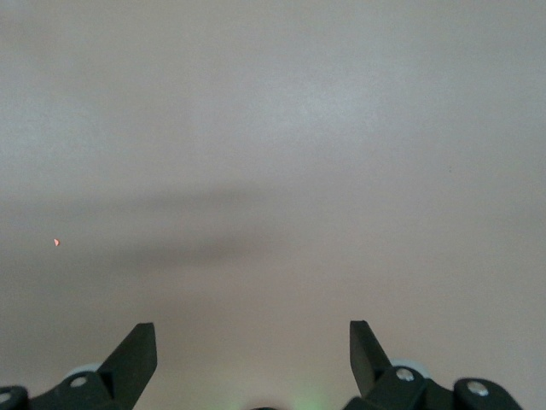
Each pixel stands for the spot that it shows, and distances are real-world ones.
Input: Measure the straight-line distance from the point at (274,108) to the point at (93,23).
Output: Straight line: 13.3 in.
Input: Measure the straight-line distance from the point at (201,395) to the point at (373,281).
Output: Straight line: 17.1 in.
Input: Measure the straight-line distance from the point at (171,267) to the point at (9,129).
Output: Straight line: 14.9 in.
